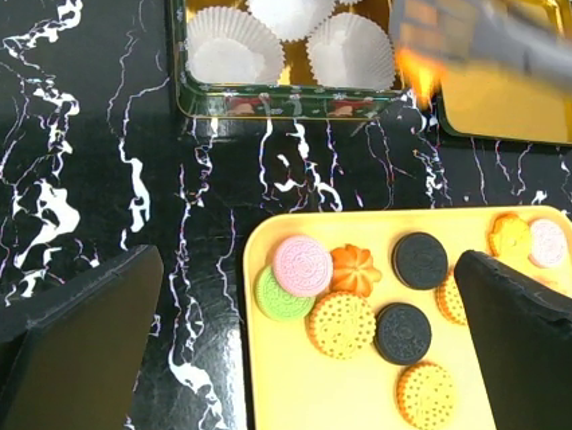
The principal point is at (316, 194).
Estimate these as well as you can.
Write the position of the dozen cookies relative to the camera as x, y, z, in inches, using the axes x right, y up, z backward.
Answer: (0.8, -3.7, -14.7)
